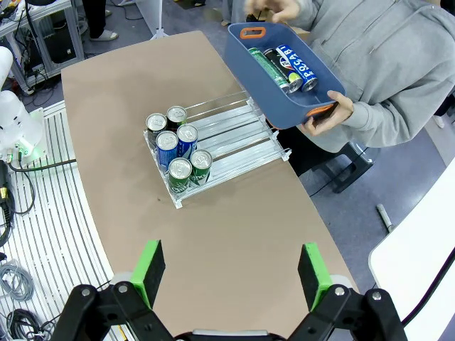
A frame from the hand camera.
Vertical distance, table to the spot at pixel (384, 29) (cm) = 45
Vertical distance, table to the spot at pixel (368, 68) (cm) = 34
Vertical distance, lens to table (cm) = 67
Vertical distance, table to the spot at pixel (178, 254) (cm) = 0
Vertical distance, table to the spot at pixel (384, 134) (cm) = 27
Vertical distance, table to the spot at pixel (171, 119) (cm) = 12
